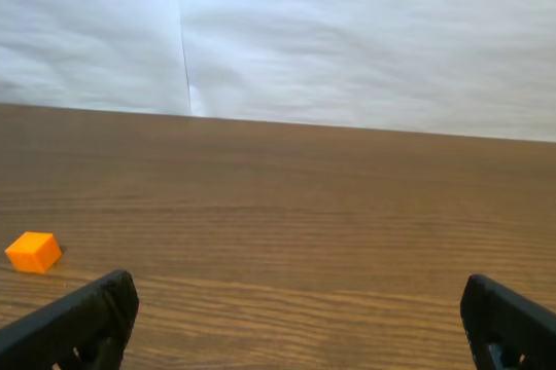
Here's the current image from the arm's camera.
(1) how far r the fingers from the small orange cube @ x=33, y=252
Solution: roughly 12.3 in
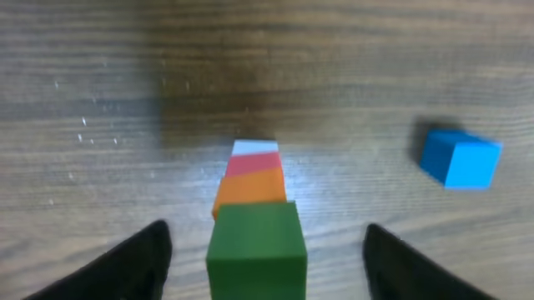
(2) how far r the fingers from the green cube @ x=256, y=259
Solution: roughly 1.3 in
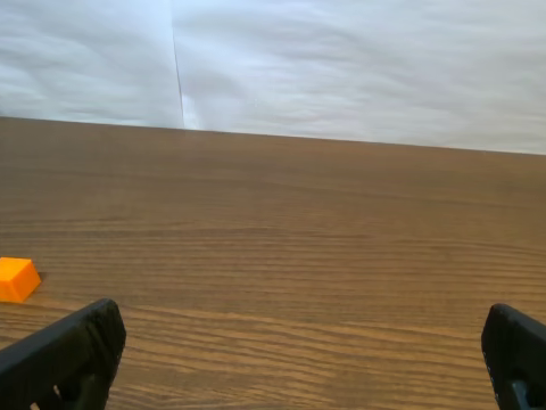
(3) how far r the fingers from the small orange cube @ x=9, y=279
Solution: roughly 12.3 in
